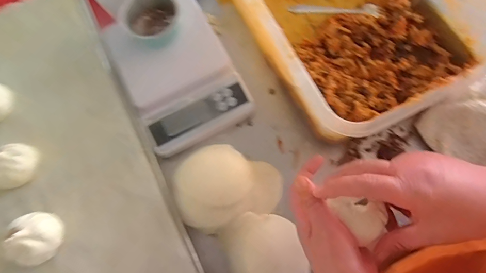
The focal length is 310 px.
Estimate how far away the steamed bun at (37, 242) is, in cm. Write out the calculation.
Endpoints: (3, 240), (63, 240)
True size: about 6.8 cm
Size in pixels = 63 - 3 = 60 px
Distance from the camera = focal length * true size / size in pixels = 310 * 6.8 / 60 = 35.1 cm
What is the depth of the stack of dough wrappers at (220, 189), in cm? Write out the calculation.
Endpoints: (173, 189), (282, 189)
True size: about 13.9 cm
Size in pixels = 282 - 173 = 109 px
Distance from the camera = focal length * true size / size in pixels = 310 * 13.9 / 109 = 39.5 cm
